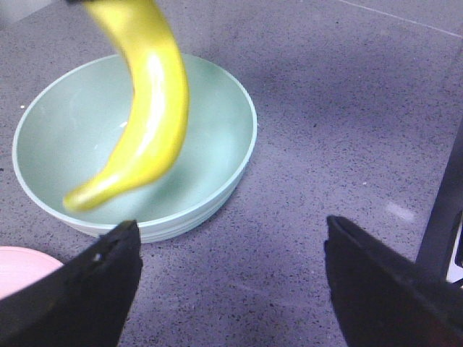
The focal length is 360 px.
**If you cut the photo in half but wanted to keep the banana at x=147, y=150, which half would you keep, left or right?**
left

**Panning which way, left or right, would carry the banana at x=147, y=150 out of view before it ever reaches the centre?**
right

